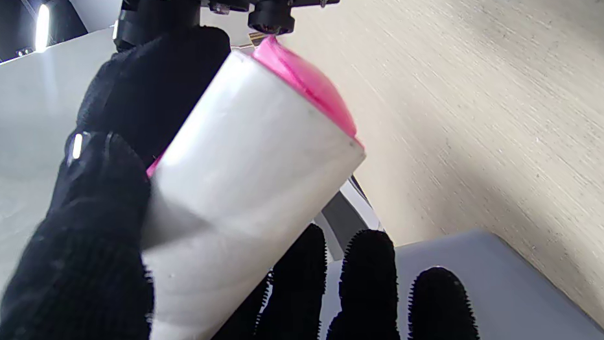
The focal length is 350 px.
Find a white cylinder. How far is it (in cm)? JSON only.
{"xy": [260, 159], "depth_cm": 8.8}
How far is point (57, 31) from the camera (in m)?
4.42
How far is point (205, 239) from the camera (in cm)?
9.5
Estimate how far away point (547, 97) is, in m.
0.21
